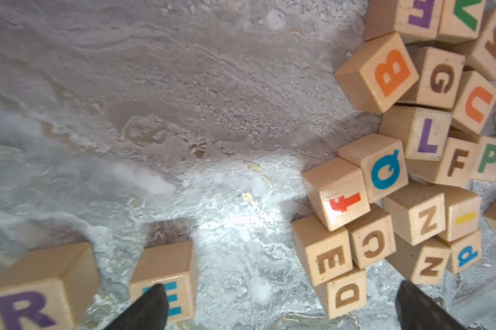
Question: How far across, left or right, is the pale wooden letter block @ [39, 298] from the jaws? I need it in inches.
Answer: 4.4 inches to the left

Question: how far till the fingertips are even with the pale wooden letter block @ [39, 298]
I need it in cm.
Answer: approx. 0.7 centimeters

